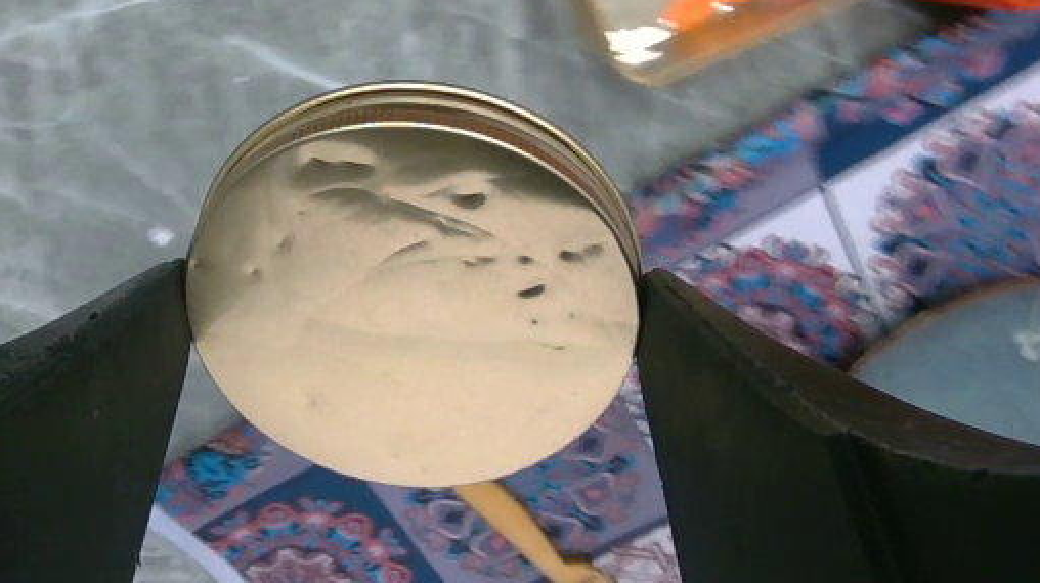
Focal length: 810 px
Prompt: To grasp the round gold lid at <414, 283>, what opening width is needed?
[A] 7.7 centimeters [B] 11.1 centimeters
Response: [A]

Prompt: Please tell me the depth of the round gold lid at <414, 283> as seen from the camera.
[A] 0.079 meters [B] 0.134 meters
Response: [B]

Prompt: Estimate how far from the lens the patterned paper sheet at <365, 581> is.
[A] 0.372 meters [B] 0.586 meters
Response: [A]

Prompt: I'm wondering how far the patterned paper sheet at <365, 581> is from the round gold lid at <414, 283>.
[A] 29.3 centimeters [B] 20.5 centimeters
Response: [A]

